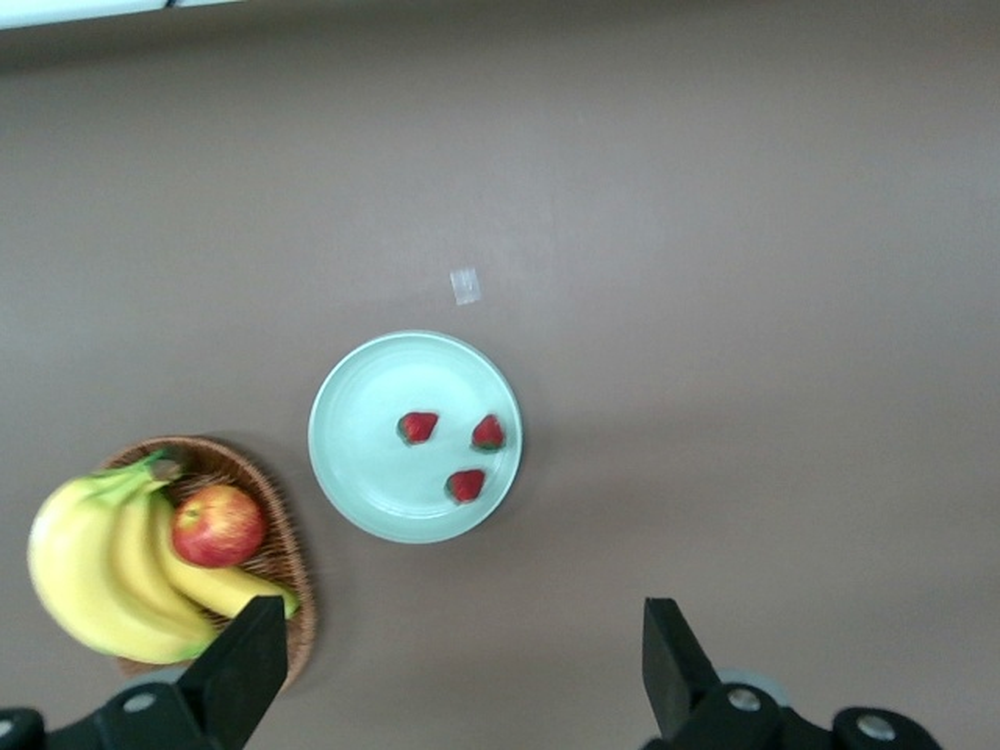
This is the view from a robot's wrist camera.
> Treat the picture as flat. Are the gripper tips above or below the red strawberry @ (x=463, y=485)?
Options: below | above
below
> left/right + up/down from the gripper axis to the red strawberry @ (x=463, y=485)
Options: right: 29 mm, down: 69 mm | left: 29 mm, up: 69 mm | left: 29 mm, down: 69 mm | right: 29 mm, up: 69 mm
left: 29 mm, down: 69 mm
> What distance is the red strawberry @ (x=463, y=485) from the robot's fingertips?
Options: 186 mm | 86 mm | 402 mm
402 mm
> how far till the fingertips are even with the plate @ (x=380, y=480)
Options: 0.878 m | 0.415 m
0.415 m
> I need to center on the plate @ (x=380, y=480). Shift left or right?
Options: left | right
left
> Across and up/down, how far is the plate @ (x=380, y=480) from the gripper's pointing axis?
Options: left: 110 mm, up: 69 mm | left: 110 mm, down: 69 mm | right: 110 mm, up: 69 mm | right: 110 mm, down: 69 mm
left: 110 mm, down: 69 mm
